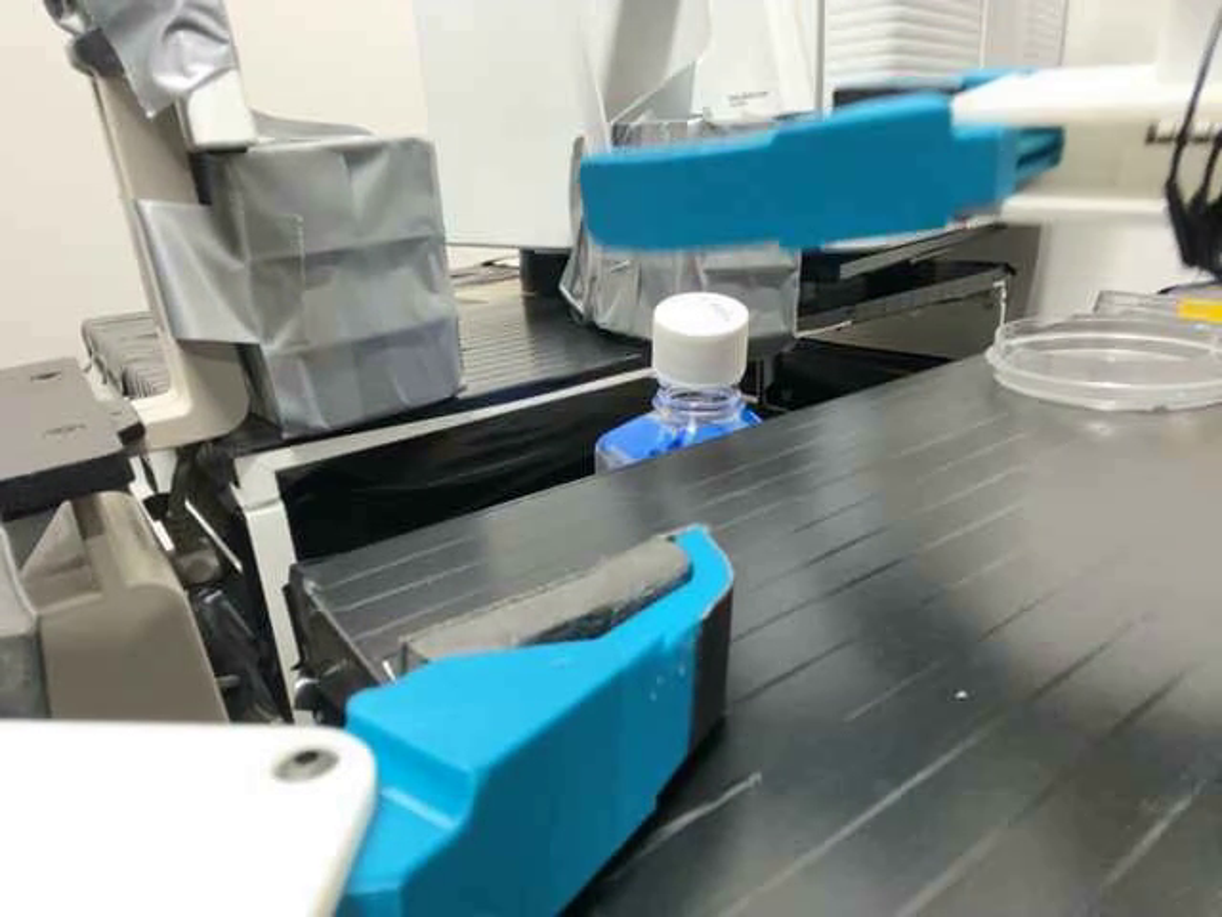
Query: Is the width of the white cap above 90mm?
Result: No.
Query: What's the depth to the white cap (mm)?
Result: Estimated at 337mm.
